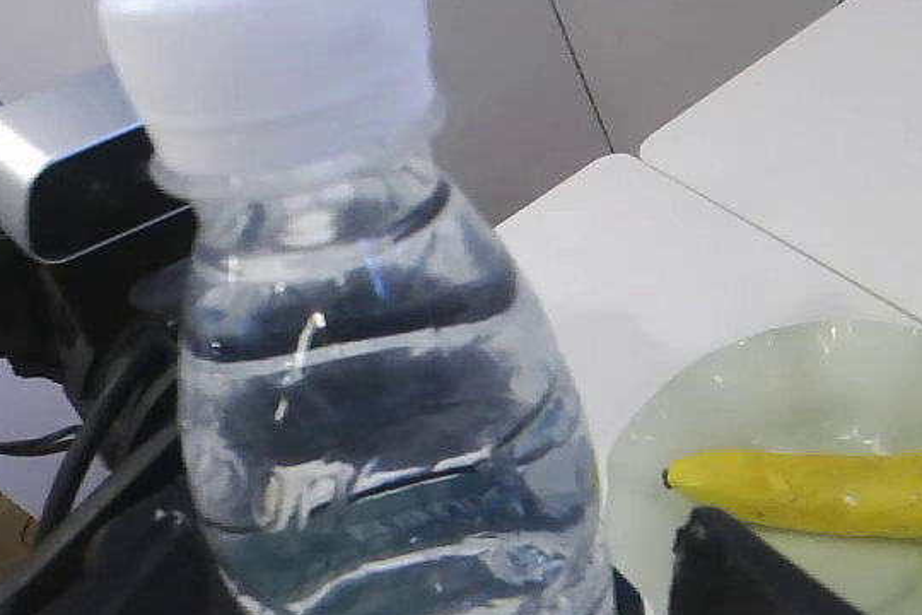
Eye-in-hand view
> Tell me the distance between the camera and the banana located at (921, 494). Use meters.
0.409
> In this picture, the banana is left of the gripper or right?
right
